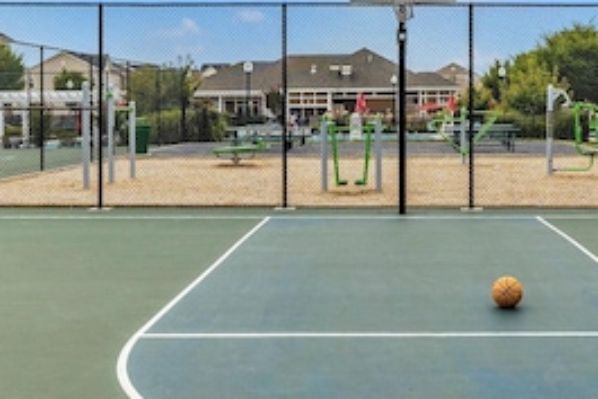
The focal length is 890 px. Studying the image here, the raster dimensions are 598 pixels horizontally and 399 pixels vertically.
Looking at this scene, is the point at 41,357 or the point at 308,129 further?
the point at 308,129

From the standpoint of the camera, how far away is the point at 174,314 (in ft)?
24.0

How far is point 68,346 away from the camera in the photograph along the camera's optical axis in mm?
6496

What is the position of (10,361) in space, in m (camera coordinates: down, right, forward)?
(1.01, -1.81, 6.17)

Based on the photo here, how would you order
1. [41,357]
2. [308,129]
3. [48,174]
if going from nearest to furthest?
[41,357]
[48,174]
[308,129]

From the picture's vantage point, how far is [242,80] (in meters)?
49.8

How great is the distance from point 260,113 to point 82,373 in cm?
4349

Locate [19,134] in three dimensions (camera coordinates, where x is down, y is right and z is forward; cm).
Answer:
(-284, -1139, 3848)

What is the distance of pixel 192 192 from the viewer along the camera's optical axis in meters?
17.5

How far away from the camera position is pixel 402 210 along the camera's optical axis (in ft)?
43.3

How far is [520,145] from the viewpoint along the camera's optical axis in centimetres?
3627

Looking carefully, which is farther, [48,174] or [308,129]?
[308,129]

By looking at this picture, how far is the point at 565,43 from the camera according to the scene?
68.1 m

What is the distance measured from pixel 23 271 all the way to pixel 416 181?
11377 millimetres

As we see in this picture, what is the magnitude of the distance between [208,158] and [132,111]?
812cm

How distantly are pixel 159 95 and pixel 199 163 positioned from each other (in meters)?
7.89

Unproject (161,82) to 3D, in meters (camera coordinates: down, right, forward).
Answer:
(-4.44, -5.06, 33.85)

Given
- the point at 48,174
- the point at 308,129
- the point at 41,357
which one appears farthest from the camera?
the point at 308,129

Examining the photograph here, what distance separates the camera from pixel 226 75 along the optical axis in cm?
5293

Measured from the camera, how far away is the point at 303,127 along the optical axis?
3588 cm

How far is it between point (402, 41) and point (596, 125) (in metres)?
8.54

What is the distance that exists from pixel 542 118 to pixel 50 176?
25909mm
